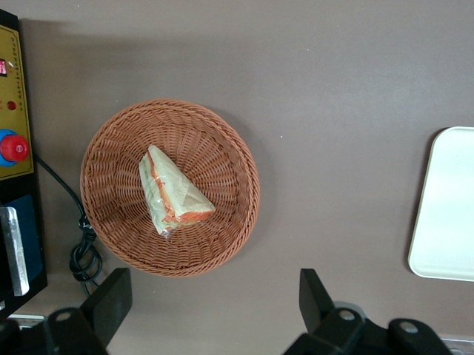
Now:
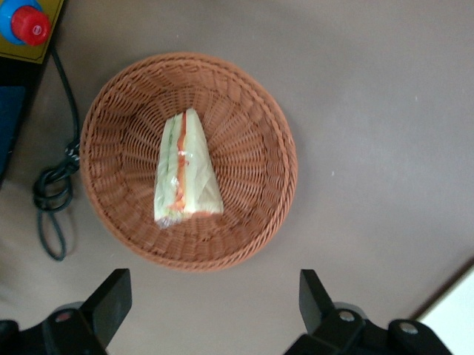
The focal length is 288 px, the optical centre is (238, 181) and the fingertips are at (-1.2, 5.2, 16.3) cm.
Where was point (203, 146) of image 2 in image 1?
[171, 166]
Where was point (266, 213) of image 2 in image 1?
[246, 193]
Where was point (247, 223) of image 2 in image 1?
[238, 208]
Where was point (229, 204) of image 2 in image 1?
[217, 201]
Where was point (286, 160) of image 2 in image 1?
[235, 144]
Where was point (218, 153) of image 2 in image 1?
[188, 167]
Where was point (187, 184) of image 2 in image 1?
[169, 197]
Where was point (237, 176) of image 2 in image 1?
[211, 177]
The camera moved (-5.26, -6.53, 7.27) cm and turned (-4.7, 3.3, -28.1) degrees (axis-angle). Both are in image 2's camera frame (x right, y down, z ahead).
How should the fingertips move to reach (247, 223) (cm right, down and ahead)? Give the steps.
Same point in image 1: (238, 208)
Lens distortion: small
Without the rotation = (238, 208) rotated by (4.7, -3.3, 28.1) degrees = (215, 178)
Disparity in y = 178 - 223 = -45 px
Pixels from centre = 178 - 181 = -3 px
Depth = (focal length * move down - pixels from centre * move ahead) / disparity = (288 * (-6.53) - (-3) * 7.27) / (-45) = (-1880.64 - (-21.81)) / (-45) = -1858.83 / (-45) = 41.3 cm
Right of the camera = (x - centre x) * depth / focal length = (247 - 238) * 41.3 / 288 = 1.3 cm
Down from the camera = (y - centre y) * depth / focal length = (223 - 181) * 41.3 / 288 = 6.0 cm
From the fingertips = (right, down, depth) - fingertips = (1.3, 6.0, 41.3) - (-1.2, 5.2, 16.3) = (2.5, 0.8, 25.0) cm
Between the fingers? no
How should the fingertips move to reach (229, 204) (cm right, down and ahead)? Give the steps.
Same point in image 1: (217, 201)
Lens distortion: small
Without the rotation = (217, 201) rotated by (4.7, -3.3, 28.1) degrees = (200, 162)
Disparity in y = 162 - 204 = -42 px
Pixels from centre = 162 - 181 = -19 px
Depth = (focal length * move down - pixels from centre * move ahead) / disparity = (288 * (-6.53) - (-19) * 7.27) / (-42) = (-1880.64 - (-138.13)) / (-42) = -1742.51 / (-42) = 41.5 cm
Right of the camera = (x - centre x) * depth / focal length = (229 - 238) * 41.5 / 288 = -1.3 cm
Down from the camera = (y - centre y) * depth / focal length = (204 - 181) * 41.5 / 288 = 3.3 cm
From the fingertips = (right, down, depth) - fingertips = (-1.3, 3.3, 41.5) - (-1.2, 5.2, 16.3) = (-0.1, -1.9, 25.2) cm
Between the fingers? no
